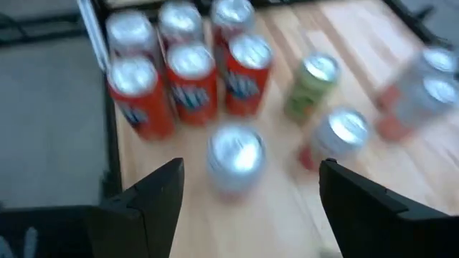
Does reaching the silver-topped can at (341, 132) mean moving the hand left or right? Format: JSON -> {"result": "right"}
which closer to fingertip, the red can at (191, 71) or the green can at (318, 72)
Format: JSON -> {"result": "red can"}
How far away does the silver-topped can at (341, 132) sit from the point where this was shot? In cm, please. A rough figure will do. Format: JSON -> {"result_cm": 30}
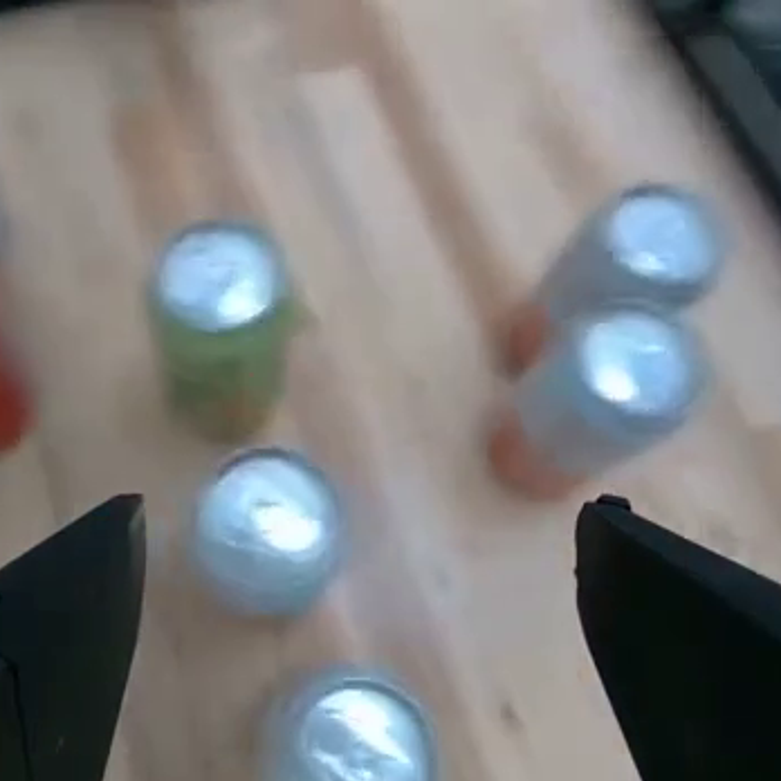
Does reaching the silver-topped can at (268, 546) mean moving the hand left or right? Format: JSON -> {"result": "left"}
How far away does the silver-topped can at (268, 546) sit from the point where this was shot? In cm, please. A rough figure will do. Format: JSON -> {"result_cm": 27}
